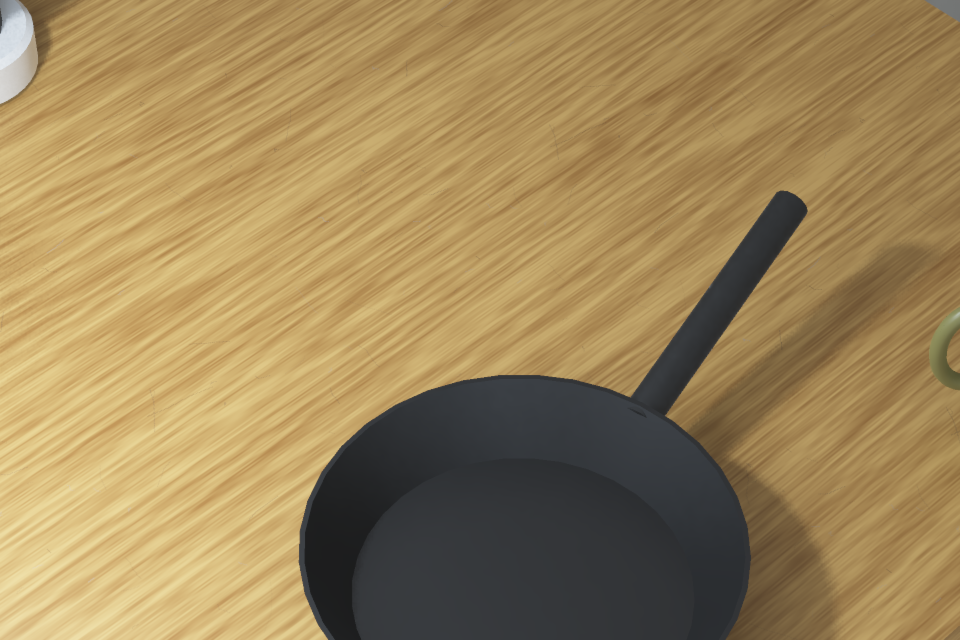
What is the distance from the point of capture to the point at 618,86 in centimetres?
171.9

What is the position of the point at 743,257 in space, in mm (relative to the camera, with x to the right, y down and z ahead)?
(151, -36, 1525)

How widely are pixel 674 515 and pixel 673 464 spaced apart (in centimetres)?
2.8

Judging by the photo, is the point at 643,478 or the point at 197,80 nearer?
the point at 643,478

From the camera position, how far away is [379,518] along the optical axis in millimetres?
1472

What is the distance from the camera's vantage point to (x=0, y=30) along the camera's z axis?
1.693 m

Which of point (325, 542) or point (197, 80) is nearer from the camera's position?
point (325, 542)

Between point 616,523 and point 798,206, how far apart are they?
0.728 ft

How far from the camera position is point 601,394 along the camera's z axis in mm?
1484

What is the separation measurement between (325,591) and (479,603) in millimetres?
86

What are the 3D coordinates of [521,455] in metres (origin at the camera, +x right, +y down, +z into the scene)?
(0.023, 0.077, 1.502)

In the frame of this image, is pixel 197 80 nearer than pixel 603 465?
No

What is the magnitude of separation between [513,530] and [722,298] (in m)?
0.181

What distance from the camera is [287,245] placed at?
1.619m

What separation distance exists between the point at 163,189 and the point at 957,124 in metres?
0.506

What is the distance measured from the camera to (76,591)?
1.442 m

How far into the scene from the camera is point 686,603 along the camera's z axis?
143.6 centimetres

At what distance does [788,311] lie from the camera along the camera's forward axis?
1.587 meters

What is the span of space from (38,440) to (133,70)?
31.4 centimetres

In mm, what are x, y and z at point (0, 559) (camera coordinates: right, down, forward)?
(-263, 131, 1456)

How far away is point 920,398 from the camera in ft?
5.057
